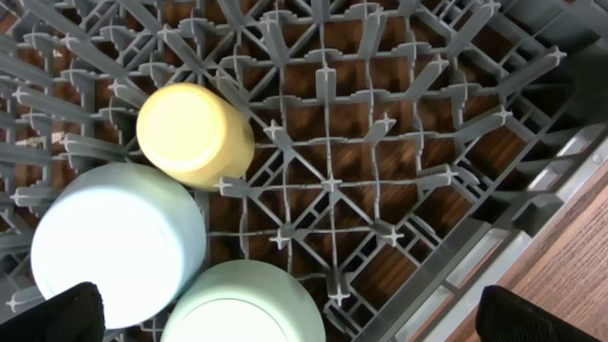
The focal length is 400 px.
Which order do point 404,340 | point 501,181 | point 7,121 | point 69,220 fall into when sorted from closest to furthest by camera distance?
point 69,220 < point 404,340 < point 501,181 < point 7,121

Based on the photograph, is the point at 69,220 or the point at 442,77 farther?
the point at 442,77

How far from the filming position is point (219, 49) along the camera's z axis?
1.140ft

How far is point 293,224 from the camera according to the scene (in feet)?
1.094

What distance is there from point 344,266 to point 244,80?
0.599 ft

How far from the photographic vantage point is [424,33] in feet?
1.130

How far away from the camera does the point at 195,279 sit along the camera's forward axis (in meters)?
0.298

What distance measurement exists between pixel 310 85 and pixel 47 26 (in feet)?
0.852

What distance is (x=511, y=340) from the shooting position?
8.4 centimetres

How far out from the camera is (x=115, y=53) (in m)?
0.358

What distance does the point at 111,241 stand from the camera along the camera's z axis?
0.815 feet

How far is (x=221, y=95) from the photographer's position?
0.327 metres

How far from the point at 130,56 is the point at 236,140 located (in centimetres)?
16.9

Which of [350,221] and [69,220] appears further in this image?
[350,221]

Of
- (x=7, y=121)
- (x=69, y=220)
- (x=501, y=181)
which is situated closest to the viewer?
(x=69, y=220)

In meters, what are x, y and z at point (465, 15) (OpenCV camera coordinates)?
(0.137, -0.133, 0.334)

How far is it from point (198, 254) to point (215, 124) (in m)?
0.102

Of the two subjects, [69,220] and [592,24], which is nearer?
[69,220]

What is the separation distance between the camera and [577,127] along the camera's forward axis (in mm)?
295

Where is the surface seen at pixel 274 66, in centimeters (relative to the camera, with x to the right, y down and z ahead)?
(-2.6, -9.3, 34.5)

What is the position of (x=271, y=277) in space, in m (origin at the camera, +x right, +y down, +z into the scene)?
(-0.023, 0.075, 0.280)

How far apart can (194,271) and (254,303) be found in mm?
61

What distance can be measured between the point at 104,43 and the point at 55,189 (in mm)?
144
